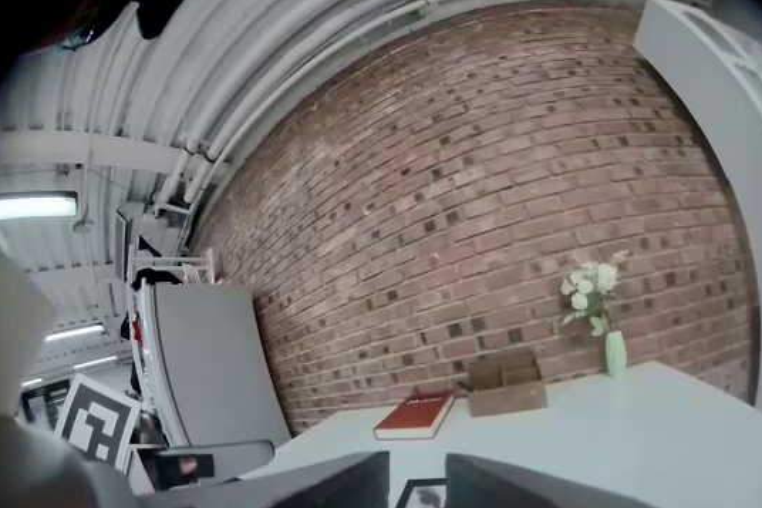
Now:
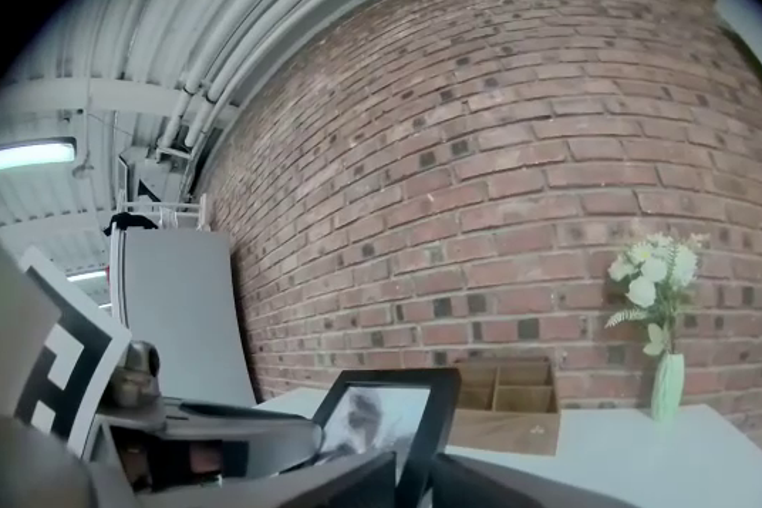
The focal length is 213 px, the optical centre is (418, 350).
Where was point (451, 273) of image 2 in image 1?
[458, 306]
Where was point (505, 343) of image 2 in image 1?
[501, 347]
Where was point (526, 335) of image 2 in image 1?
[514, 339]
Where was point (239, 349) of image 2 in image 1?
[270, 387]
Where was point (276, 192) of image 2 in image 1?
[296, 249]
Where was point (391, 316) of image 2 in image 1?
[417, 341]
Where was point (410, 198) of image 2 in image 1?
[420, 256]
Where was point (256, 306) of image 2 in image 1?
[283, 348]
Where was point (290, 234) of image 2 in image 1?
[317, 285]
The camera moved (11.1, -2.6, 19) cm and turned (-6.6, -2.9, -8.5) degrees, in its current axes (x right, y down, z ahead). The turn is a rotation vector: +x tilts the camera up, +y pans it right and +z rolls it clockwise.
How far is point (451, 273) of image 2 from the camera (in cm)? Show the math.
Match in image 1: (458, 306)
Lens distortion: small
With the camera's turn undone = (458, 306) rotated by (6.6, 2.9, 8.5) degrees = (479, 287)
Shift in x = 479 − 451 = 28 px
Pixels from centre = 479 − 418 = 61 px
Depth = (focal length × move right − pixels from centre × move ahead) / shift = (213 × 11.1 − 61 × 19) / 28 = (2364.3 − 1159) / 28 = 1205.3 / 28 = 43.0 cm
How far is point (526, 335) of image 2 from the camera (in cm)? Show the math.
Match in image 1: (514, 339)
Lens distortion: small
With the camera's turn undone = (514, 339) rotated by (6.6, 2.9, 8.5) degrees = (531, 329)
Shift in y = 329 − 335 = -6 px, too small to triangulate
Estimated depth ≈ 39.7 cm
